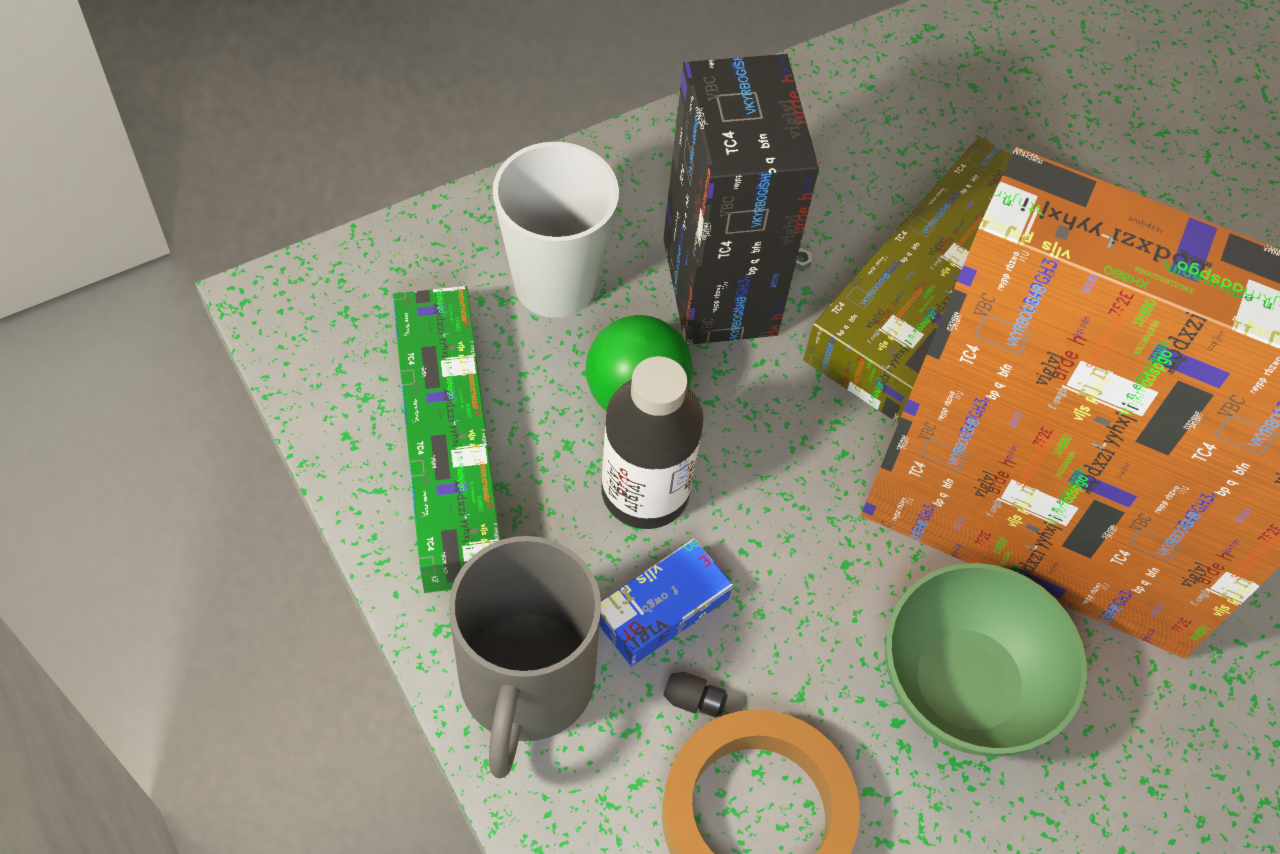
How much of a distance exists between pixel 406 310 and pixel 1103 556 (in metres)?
0.44

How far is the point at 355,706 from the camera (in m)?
1.78

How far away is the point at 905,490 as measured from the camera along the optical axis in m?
0.87

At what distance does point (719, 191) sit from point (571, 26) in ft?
5.25

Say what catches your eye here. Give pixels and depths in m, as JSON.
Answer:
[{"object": "mug", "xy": [524, 629], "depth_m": 0.862}, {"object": "box", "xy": [663, 602], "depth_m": 0.856}]

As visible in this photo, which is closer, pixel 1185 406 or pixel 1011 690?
pixel 1185 406

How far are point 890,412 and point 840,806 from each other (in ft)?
0.87

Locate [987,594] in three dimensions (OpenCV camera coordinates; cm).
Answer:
(20.4, 9.8, 87.0)

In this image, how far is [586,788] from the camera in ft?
2.70

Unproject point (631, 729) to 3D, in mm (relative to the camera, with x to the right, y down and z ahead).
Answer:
(-5, 171, 840)

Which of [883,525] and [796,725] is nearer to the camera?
[796,725]

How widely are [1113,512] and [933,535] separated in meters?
0.13

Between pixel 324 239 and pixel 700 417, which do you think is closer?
pixel 700 417

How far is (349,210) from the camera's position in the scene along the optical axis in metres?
2.14

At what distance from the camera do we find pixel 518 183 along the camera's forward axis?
36.74 inches

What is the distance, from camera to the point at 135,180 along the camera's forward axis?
193.9 centimetres

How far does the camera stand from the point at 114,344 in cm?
200.9

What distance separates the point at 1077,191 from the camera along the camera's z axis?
677 millimetres
